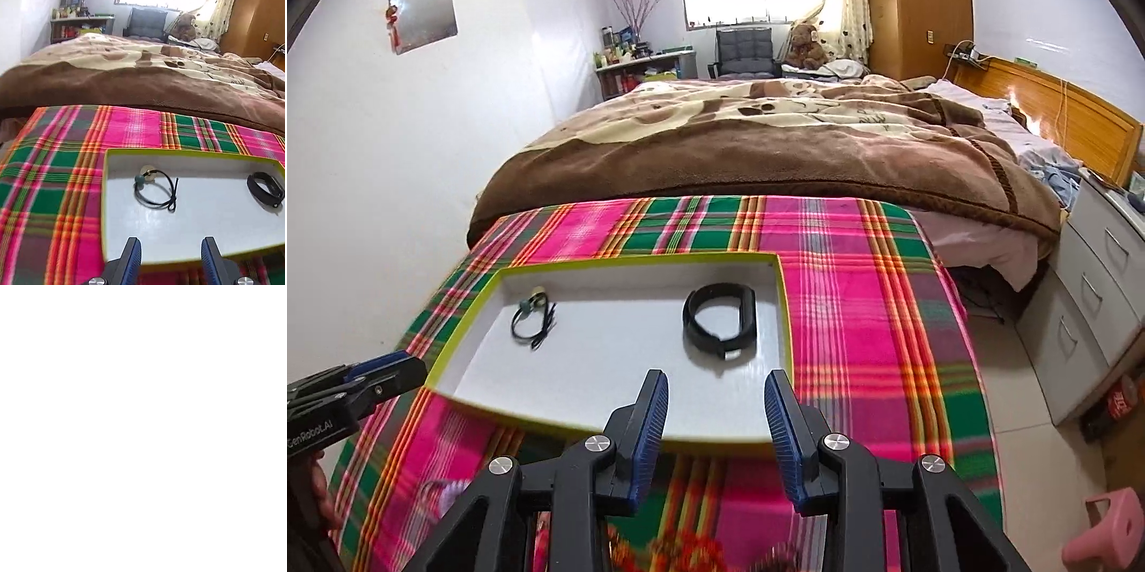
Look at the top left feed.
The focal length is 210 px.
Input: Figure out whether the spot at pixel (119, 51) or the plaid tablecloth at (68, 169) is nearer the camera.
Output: the plaid tablecloth at (68, 169)
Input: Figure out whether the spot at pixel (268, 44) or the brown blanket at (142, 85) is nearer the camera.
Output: the brown blanket at (142, 85)
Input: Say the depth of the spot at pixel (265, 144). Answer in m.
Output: 0.403 m
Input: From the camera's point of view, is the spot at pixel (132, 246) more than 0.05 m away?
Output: yes
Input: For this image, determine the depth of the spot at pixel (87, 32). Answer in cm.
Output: 226.9 cm
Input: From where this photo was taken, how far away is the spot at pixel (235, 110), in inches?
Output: 29.5 in
